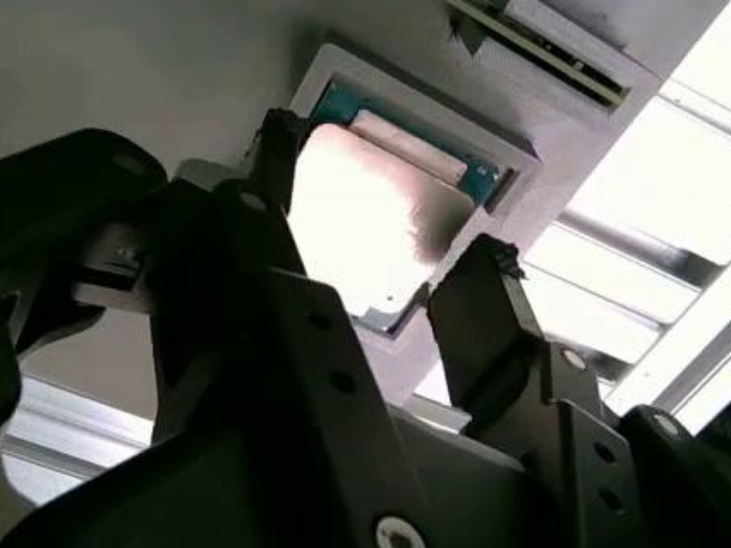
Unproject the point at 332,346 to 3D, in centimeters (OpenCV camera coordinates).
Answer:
(-0.4, 0.9, 8.3)

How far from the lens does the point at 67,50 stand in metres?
0.153

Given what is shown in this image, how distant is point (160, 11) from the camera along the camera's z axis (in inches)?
5.87

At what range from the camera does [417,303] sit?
0.178 metres

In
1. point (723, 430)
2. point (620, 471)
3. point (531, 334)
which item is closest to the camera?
point (620, 471)

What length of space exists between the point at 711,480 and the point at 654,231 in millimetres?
101

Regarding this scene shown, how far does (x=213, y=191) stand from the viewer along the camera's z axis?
111 millimetres

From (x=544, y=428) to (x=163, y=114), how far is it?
11.5 centimetres

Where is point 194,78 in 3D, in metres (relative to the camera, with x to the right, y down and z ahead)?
(-0.040, -0.046, 0.157)

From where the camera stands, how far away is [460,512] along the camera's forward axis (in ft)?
0.258

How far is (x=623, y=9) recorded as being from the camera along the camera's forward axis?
5.93 inches

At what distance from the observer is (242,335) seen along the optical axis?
87mm

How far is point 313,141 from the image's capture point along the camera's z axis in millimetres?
151

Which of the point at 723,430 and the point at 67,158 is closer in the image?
the point at 67,158

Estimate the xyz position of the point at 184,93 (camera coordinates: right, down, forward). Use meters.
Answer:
(-0.043, -0.043, 0.159)

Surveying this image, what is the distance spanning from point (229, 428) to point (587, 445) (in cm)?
4.9

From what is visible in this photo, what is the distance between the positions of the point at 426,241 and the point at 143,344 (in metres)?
0.093

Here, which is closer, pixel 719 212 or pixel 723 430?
pixel 719 212

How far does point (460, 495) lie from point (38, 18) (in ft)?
0.452

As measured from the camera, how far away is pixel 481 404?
12.7cm

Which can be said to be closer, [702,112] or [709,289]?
[702,112]

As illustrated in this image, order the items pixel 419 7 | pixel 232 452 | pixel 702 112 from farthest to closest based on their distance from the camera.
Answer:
pixel 702 112, pixel 419 7, pixel 232 452
